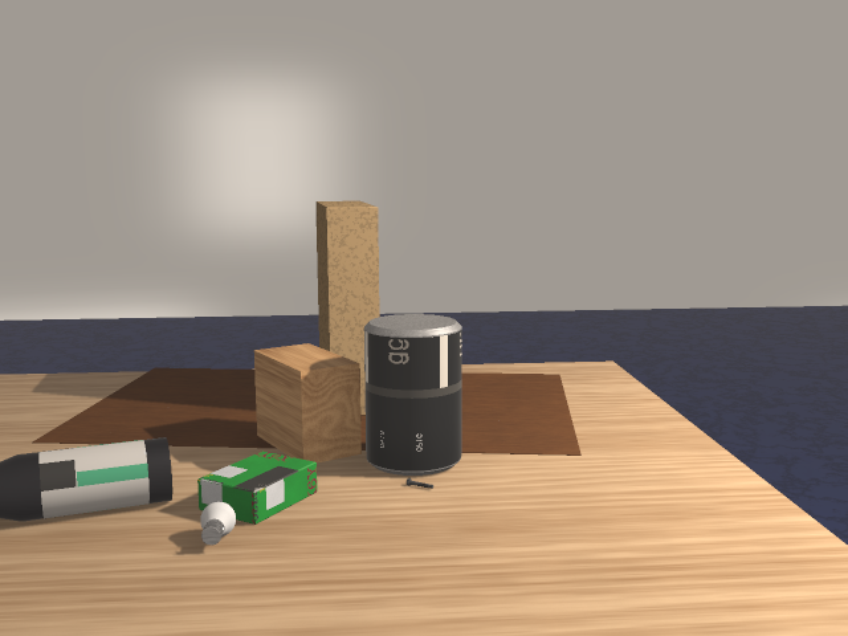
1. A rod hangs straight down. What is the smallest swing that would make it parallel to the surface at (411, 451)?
Roughly 0 deg.
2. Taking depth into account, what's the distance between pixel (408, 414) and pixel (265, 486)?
Roughly 4.8 inches.
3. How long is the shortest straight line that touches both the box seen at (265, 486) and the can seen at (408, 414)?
Roughly 2.2 inches.
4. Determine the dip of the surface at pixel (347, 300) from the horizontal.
Roughly 90 deg.
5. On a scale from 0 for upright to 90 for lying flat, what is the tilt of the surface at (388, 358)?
Roughly 0 deg.
